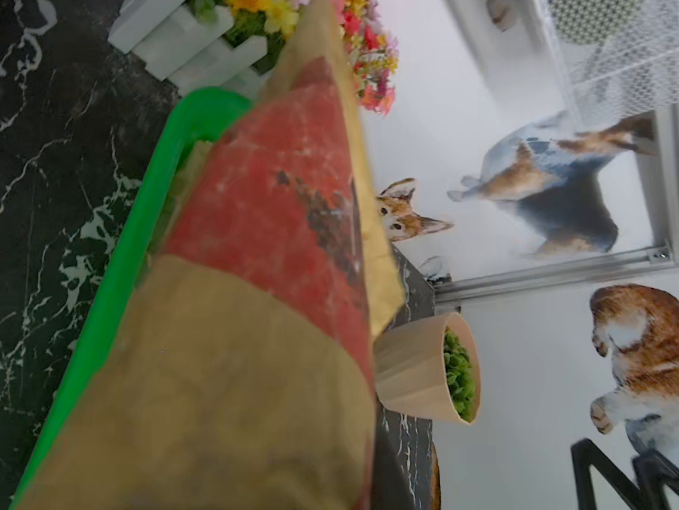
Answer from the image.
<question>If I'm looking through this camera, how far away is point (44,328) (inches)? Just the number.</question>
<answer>11.5</answer>
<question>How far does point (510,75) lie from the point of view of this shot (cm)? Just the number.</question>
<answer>45.5</answer>
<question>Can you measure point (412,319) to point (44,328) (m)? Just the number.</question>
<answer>0.561</answer>
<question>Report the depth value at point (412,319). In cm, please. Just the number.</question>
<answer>73.5</answer>
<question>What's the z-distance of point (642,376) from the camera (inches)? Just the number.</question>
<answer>24.4</answer>
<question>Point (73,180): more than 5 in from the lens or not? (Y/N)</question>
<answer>Y</answer>
